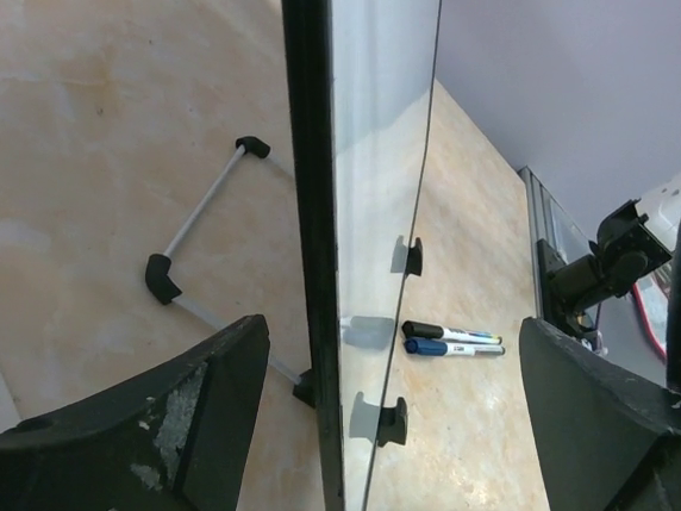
Operator: Depth reading at point (x=508, y=280)?
Robot: 58.6 cm
Operator: Depth reading at point (x=476, y=366)?
Robot: 44.0 cm
Operator: Depth reading at point (x=318, y=23)?
Robot: 6.6 cm
Operator: Depth reading at point (x=67, y=124)?
Robot: 27.8 cm
Operator: Depth reading at point (x=210, y=79)?
Robot: 38.1 cm
Operator: Depth reading at point (x=58, y=147)?
Robot: 26.7 cm
Operator: How far does point (x=538, y=122) lie from the point of view of this shot?
Robot: 84.6 cm
